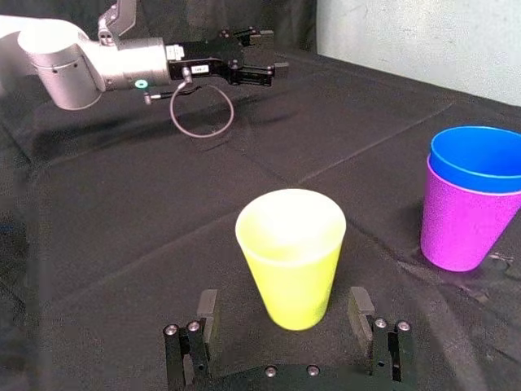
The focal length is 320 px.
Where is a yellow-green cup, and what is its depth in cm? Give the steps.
Position in the image: (290, 230)
Endpoints: (269, 315), (299, 189)
Size in the image = √((299 − 269)² + (315 − 189)²) = 130 px
Physical size ≈ 8.8 cm
Distance from the camera = focal length × physical size ÷ size in the image = 320 × 8.8 ÷ 130 = 21.7 cm
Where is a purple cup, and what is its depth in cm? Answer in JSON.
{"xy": [466, 220], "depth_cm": 20.4}
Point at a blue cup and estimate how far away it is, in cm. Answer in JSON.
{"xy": [476, 158], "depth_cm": 23.6}
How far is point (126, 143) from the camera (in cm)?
48.0
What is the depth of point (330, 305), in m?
0.23
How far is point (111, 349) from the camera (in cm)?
22.5
